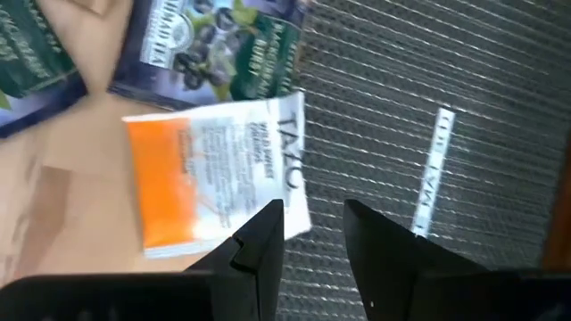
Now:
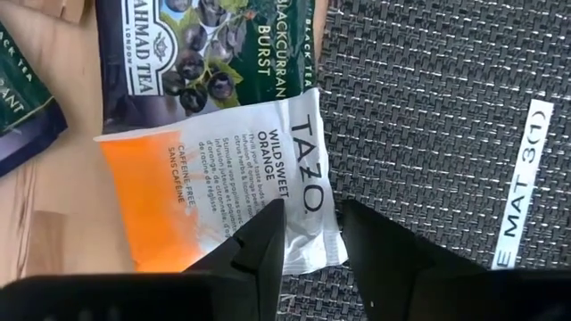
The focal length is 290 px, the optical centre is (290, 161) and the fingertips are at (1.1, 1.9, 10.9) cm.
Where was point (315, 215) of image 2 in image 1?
[295, 191]
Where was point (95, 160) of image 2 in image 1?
[108, 124]
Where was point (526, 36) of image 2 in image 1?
[438, 64]
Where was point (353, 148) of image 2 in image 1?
[318, 132]
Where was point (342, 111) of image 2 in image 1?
[312, 104]
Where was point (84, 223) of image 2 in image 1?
[90, 180]
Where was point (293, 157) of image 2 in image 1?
[278, 145]
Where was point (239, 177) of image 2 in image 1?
[233, 159]
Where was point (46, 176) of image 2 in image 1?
[58, 136]
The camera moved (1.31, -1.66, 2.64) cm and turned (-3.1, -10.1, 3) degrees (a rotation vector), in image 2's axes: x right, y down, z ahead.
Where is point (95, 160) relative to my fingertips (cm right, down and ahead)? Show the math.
In image 1: (108, 124)
Lens distortion: small
Without the rotation = (108, 124) rotated by (3.1, 10.1, -3) degrees = (170, 119)
Shift in x = 170 − 95 = 75 px
Pixels from centre = 170 − 290 = -120 px
Depth = (focal length × move right − pixels from centre × move ahead) ÷ shift = (290 × 1.31 − (-120) × 2.64) ÷ 75 = (379.9 − (-316.8)) ÷ 75 = 696.7 ÷ 75 = 9.3 cm
Right of the camera = (x − centre x) × depth ÷ focal length = (95 − 290) × 9.3 ÷ 290 = -6.3 cm
Down from the camera = (y − centre y) × depth ÷ focal length = (160 − 161) × 9.3 ÷ 290 = 0.0 cm
From the fingertips = (right, down, depth) − fingertips = (-6.3, 0.0, 9.3) − (1.1, 1.9, 10.9) = (-7.4, -1.9, -1.6) cm
Between the fingers? no
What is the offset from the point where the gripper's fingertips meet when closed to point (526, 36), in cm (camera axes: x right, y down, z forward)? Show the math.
In image 1: (438, 64)
Lens distortion: small
Without the rotation = (438, 64) rotated by (3.1, 10.1, -3) degrees = (507, 23)
Shift in x = 507 − 526 = -19 px
Pixels from centre = 507 − 290 = 217 px
Depth = (focal length × move right − pixels from centre × move ahead) ÷ shift = (290 × 1.31 − 217 × 2.64) ÷ (-19) = (379.9 − 572.88) ÷ (-19) = -192.98 ÷ (-19) = 10.2 cm
Right of the camera = (x − centre x) × depth ÷ focal length = (526 − 290) × 10.2 ÷ 290 = 8.3 cm
Down from the camera = (y − centre y) × depth ÷ focal length = (36 − 161) × 10.2 ÷ 290 = -4.4 cm
From the fingertips = (right, down, depth) − fingertips = (8.3, -4.4, 10.2) − (1.1, 1.9, 10.9) = (7.2, -6.3, -0.7) cm
Between the fingers? no
